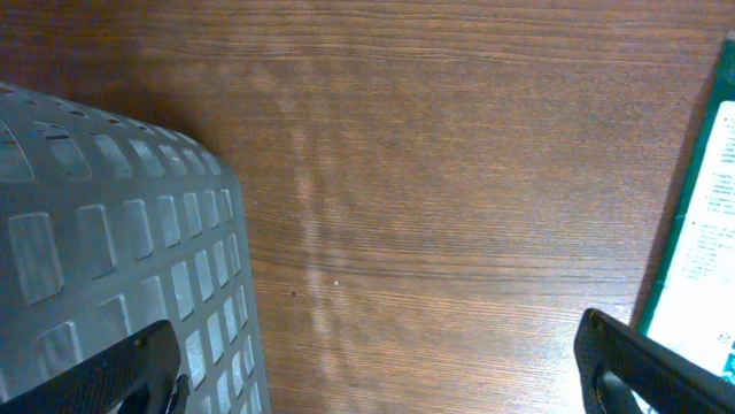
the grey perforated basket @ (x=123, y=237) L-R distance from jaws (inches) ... 3.9 left
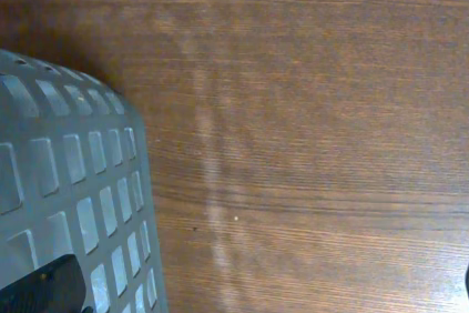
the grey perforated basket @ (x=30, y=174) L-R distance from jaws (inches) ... 3.9 left
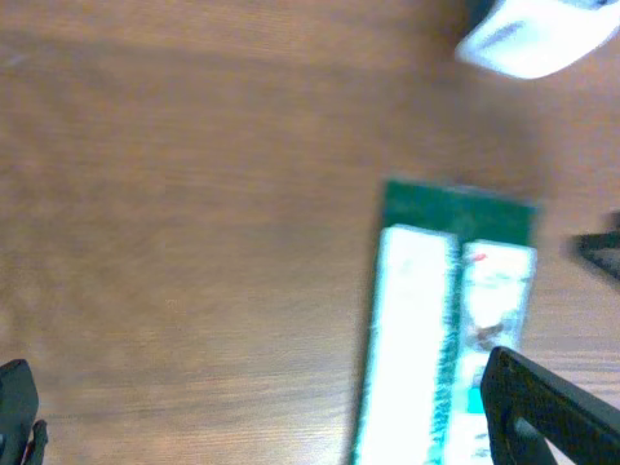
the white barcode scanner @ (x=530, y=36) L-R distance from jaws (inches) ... 8.5 right
